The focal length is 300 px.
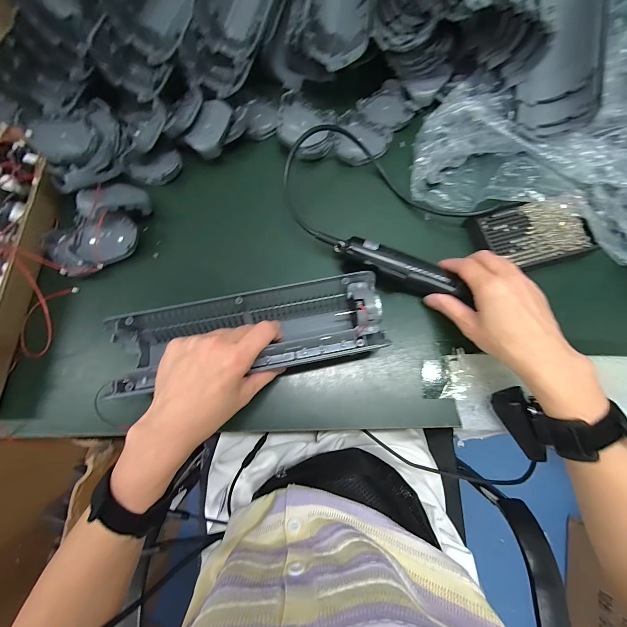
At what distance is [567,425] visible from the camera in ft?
0.82

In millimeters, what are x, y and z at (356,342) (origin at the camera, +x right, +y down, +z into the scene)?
(44, 30, 301)

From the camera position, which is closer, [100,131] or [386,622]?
[386,622]

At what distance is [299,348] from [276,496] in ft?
0.62

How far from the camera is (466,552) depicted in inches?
14.81

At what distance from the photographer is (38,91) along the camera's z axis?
16.17 inches

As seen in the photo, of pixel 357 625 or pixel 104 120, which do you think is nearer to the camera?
pixel 357 625

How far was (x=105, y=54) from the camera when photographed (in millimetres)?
374

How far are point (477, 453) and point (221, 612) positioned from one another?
1.632 ft

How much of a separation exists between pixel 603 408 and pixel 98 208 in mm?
557

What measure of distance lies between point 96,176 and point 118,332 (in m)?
0.21

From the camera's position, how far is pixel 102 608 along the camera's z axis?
9.83 inches

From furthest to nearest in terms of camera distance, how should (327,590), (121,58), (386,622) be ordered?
(121,58), (327,590), (386,622)

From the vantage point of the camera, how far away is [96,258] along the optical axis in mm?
383

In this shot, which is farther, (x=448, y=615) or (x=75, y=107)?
(x=75, y=107)

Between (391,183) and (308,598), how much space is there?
17.99 inches

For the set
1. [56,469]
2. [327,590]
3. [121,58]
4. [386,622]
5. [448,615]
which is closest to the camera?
[386,622]

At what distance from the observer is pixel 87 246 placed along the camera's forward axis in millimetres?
381

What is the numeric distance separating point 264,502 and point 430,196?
1.483 ft

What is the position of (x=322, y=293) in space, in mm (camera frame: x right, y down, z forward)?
(10, -24, 340)

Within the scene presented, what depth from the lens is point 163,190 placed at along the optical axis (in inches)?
16.36

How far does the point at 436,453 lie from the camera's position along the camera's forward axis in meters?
0.56

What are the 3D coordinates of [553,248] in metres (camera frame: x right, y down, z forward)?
(0.303, -0.083, 0.374)
